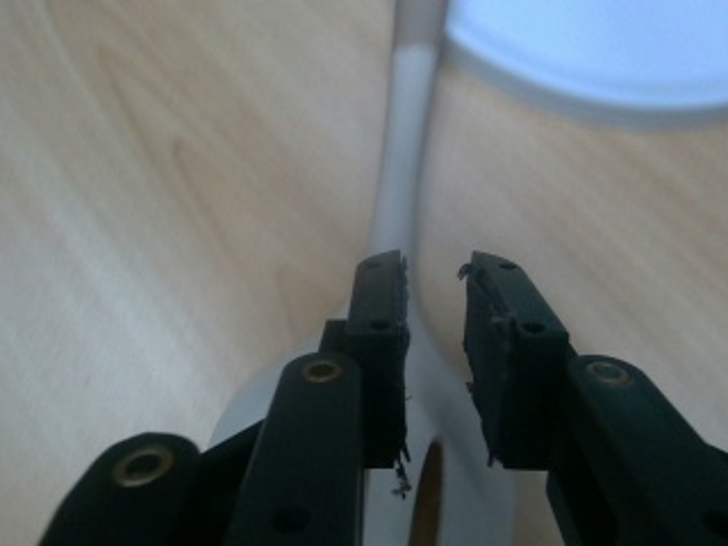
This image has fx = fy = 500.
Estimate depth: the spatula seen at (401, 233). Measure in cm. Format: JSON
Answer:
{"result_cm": 15.8}
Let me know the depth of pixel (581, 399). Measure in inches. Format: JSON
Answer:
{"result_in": 2.6}
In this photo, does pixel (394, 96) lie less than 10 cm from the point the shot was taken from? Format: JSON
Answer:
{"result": false}
